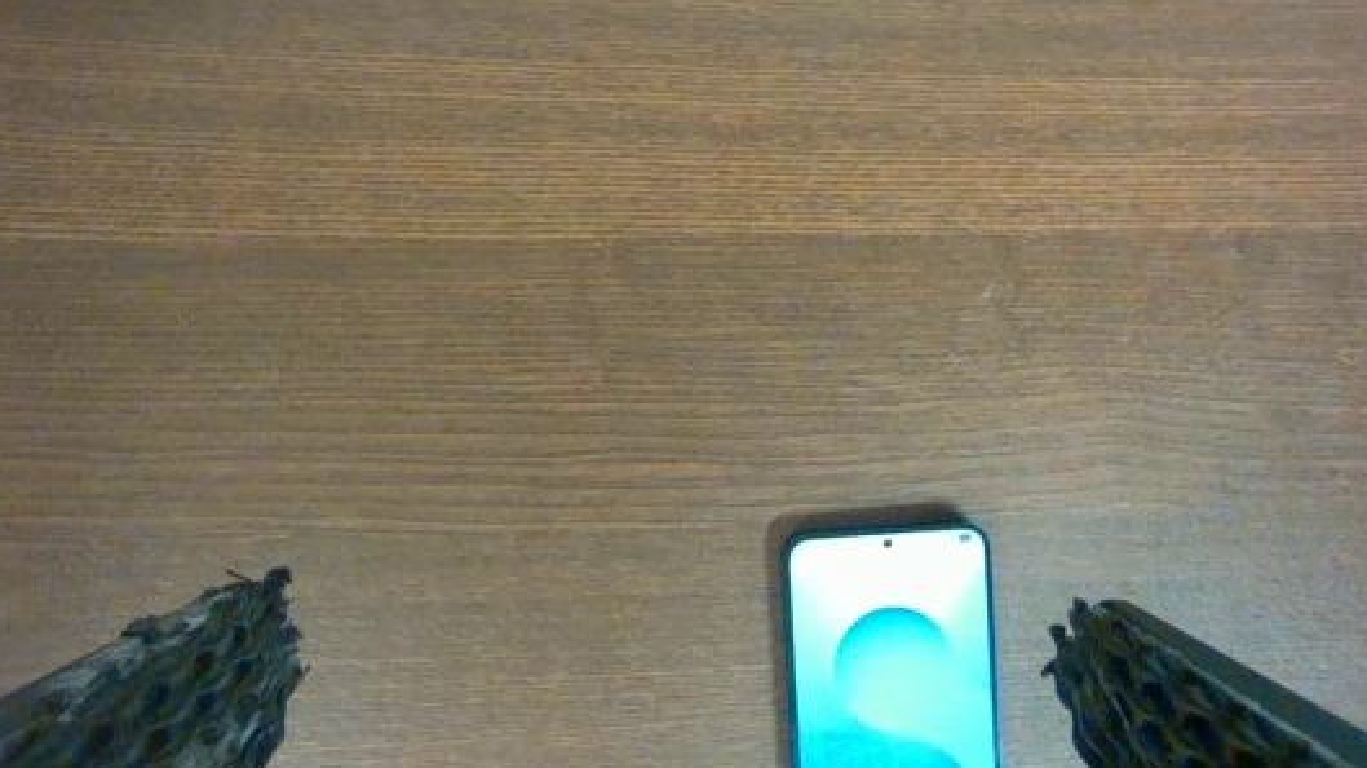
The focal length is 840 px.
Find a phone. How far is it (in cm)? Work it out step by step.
Position in the image: (890, 634)
Edge pixels: (788, 673), (992, 662)
Apparent span = √((992 − 788)² + (673 − 662)²) = 204 px
True span ≈ 7.4 cm
Distance from the camera = focal length × true span / apparent span = 840 × 7.4 / 204 = 30.5 cm
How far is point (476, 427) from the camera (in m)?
0.299
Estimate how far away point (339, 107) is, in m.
0.297
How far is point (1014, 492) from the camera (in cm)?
31.5
